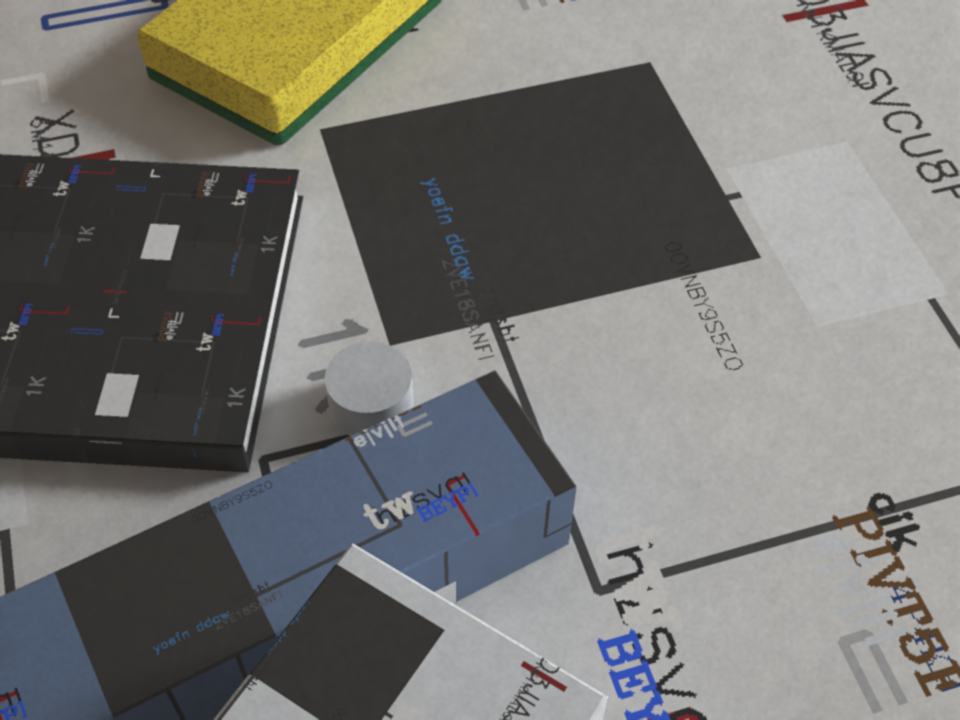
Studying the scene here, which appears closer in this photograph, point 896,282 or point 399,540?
point 399,540

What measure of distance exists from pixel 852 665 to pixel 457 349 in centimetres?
16.3

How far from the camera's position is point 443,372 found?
42.8cm

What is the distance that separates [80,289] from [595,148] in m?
0.201

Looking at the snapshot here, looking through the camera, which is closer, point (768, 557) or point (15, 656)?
point (15, 656)

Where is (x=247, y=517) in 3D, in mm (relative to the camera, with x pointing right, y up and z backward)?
(-65, -44, -353)

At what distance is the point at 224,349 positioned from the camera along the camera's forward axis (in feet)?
1.360

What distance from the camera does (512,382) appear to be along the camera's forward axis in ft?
1.397

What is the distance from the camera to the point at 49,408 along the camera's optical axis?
400 mm

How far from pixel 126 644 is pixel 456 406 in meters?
0.115

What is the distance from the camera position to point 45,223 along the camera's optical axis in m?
0.446

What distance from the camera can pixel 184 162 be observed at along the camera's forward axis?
48.5 cm

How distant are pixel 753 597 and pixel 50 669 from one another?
20.2 cm

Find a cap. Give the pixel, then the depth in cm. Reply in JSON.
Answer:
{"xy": [367, 386], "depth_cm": 40.4}

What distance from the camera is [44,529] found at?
1.286 feet

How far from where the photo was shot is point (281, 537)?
349 millimetres

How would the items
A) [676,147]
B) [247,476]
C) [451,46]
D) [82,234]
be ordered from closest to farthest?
[247,476], [82,234], [676,147], [451,46]

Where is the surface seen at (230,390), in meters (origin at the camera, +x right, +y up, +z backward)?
(-0.080, -0.010, -0.405)
